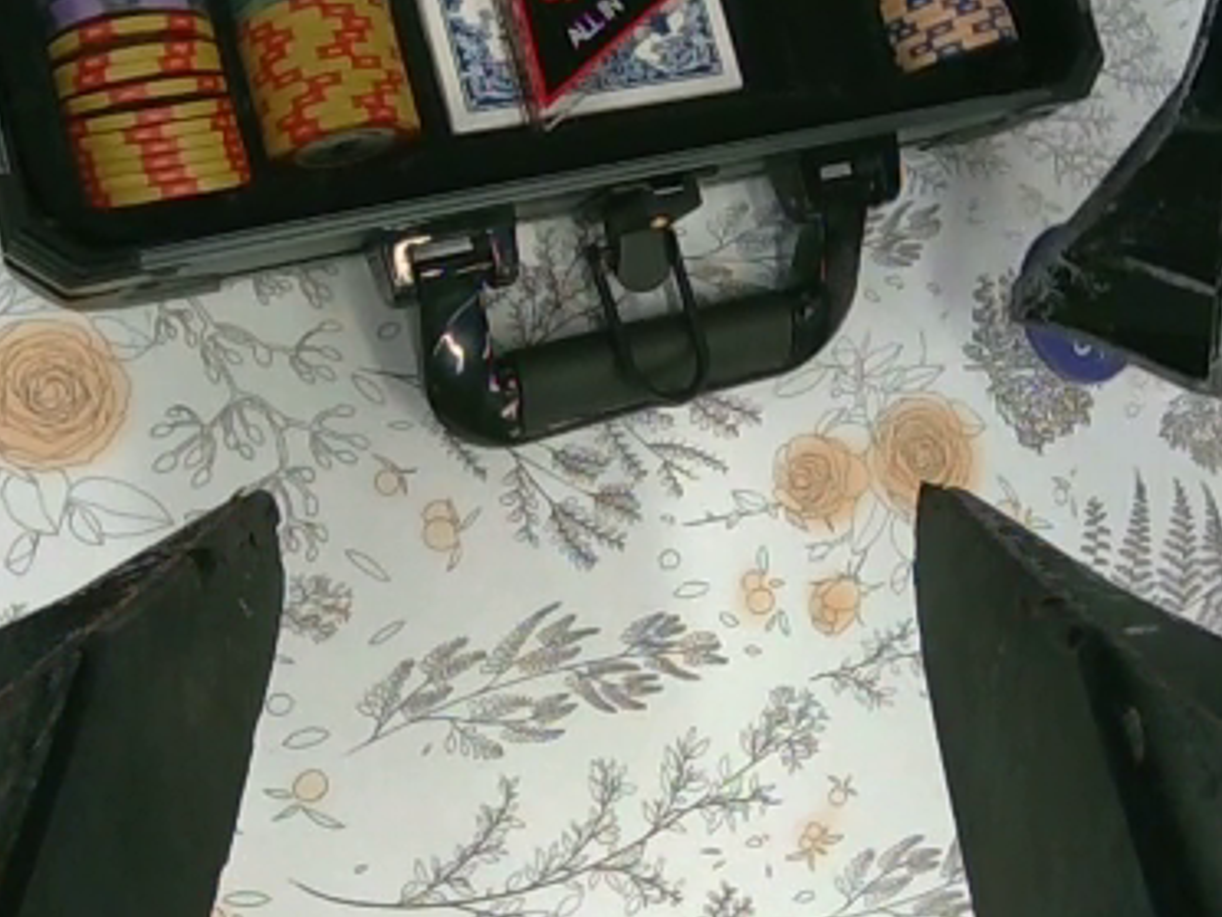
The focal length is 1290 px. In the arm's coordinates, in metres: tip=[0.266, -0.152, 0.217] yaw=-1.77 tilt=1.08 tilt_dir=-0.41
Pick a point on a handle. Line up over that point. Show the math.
Handle: pixel (625, 363)
Spot straight below the gripper: (309, 566)
Error right in the picture ≈ 0.080 m
Error up in the picture ≈ 0.055 m
Picture right, in the arm's axes = (cos(yaw), sin(yaw)) = (cos(-1.77), sin(-1.77)) = (-0.198, -0.980)
Picture up, in the arm's axes = (-sin(yaw), cos(yaw)) = (0.980, -0.198)
Move = error right * picture right + error up * picture up = 0.080 * (-0.198, -0.980) + 0.055 * (0.980, -0.198) = (0.038, -0.089) m
New position = tip + move = (0.266, -0.152) + (0.038, -0.089) = (0.304, -0.241) m
Length of the move = sqrt(0.038^2 + (-0.089)^2) = 0.097 m
Lined up to begin with (within 0.02 m)? 0.097 >= 0.02, so no
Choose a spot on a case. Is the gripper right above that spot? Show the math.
Case: pixel (162, 244)
Spot straight below the gripper: (309, 566)
Error right in the picture ≈ -0.043 m
Error up in the picture ≈ 0.070 m
Picture right, in the arm's axes = (cos(yaw), sin(yaw)) = (cos(-1.77), sin(-1.77)) = (-0.198, -0.980)
Picture up, in the arm's axes = (-sin(yaw), cos(yaw)) = (0.980, -0.198)
Move = error right * picture right + error up * picture up = -0.043 * (-0.198, -0.980) + 0.070 * (0.980, -0.198) = (0.077, 0.028) m
New position = tip + move = (0.266, -0.152) + (0.077, 0.028) = (0.343, -0.124) m
Length of the move = sqrt(0.077^2 + 0.028^2) = 0.082 m
Lined up (within 0.02 m)? 0.082 >= 0.02, so no
